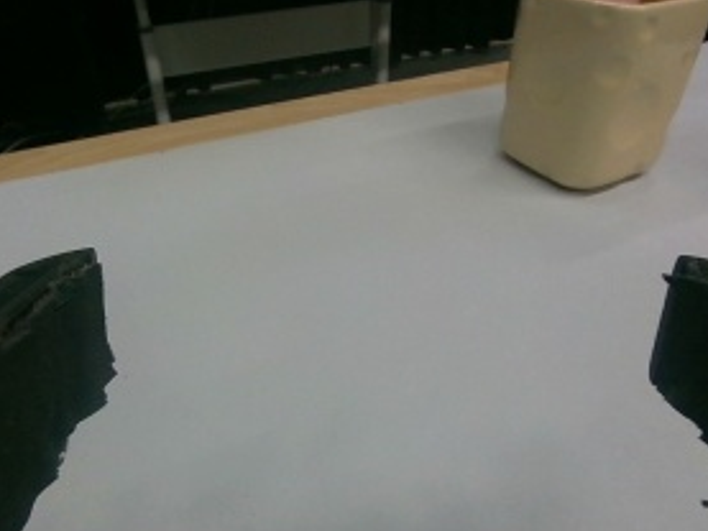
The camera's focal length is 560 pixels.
What depth would a depth sensor at the camera report for the cup at column 604, row 82? Use a full sentence.
Answer: Measured from the camera, the cup at column 604, row 82 is 29.8cm away.
Jaw opening for the cup at column 604, row 82? Use a full sentence.
Answer: The breadth of the cup at column 604, row 82 is about 9.7cm.
